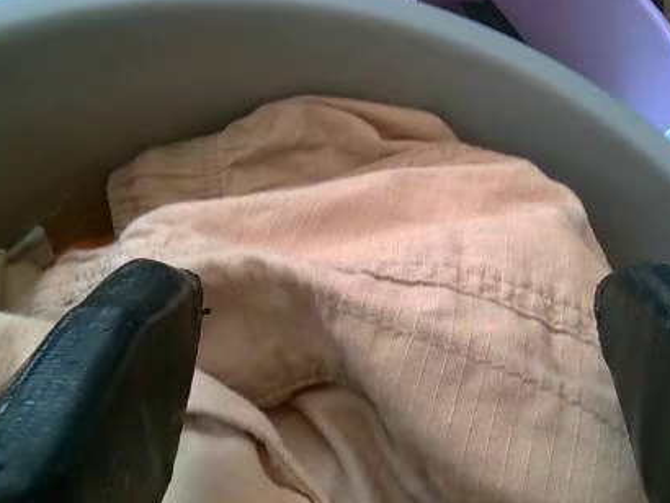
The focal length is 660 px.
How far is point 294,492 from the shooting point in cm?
11.6

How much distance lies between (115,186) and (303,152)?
0.184ft

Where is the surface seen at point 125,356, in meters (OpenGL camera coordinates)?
(-0.022, -0.011, -0.070)

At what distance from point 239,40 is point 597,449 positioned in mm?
131

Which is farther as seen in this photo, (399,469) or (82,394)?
(399,469)

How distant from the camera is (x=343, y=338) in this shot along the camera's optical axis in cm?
12.3

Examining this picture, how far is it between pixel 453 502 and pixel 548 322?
0.037 m

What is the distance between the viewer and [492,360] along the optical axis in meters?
0.116

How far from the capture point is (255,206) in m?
0.146

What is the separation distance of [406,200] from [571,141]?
0.075m

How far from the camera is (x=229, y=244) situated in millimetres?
136

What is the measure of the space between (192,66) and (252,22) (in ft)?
0.066

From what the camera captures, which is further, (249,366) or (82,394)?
(249,366)

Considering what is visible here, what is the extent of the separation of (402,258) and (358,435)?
0.035 m

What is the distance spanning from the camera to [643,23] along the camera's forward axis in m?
0.692

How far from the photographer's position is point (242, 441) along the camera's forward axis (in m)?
0.117

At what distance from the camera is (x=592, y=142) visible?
0.197 meters

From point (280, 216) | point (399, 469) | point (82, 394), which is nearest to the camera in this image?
point (82, 394)

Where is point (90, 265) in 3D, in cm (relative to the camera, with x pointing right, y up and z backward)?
(-5.3, -0.3, -14.4)

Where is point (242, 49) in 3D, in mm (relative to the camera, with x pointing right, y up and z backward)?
(-25, 54, -178)

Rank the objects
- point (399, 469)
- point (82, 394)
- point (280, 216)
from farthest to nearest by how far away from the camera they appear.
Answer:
point (280, 216) > point (399, 469) > point (82, 394)

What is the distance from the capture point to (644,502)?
0.102 m
